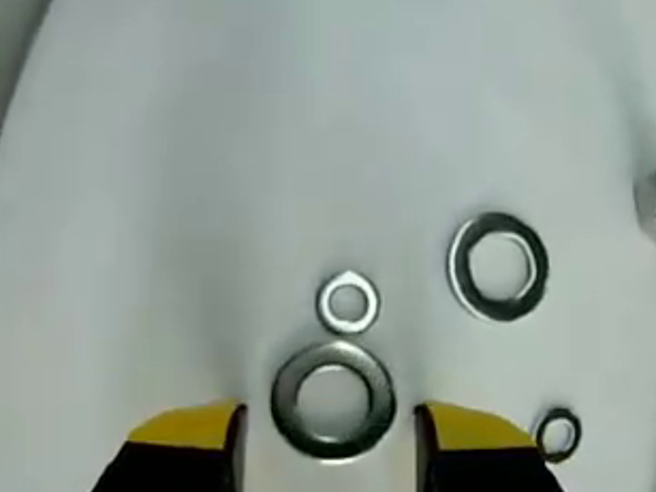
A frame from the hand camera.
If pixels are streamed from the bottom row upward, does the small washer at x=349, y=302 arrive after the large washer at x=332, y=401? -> yes
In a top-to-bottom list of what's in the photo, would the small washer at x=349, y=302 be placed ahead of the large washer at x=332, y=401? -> yes
